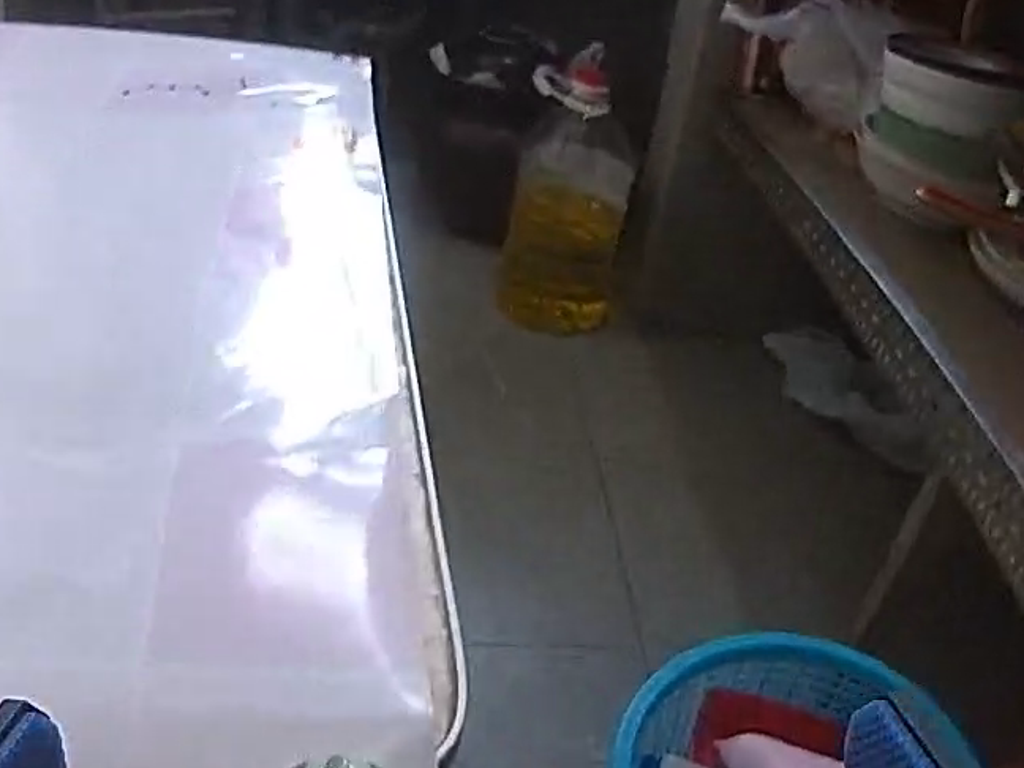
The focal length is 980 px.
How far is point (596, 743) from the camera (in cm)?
78.1
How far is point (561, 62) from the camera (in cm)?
144.1
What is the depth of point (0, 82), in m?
0.557
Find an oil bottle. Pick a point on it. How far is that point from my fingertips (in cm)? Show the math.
Where the fingertips would meet: at (466, 714), depth ≈ 12.9 cm
Oil bottle: at (577, 165), depth ≈ 117.1 cm
Ahead = object depth − fingertip depth = 117.1 − 12.9 = 104.2 cm
Right of the fingertips ≈ 14.7 cm
Down from the fingertips ≈ -38.6 cm
Straight-line distance = √(ahead² + right² + down²) = √(104.2² + 14.7² + (-38.6)²) = 112.1 cm
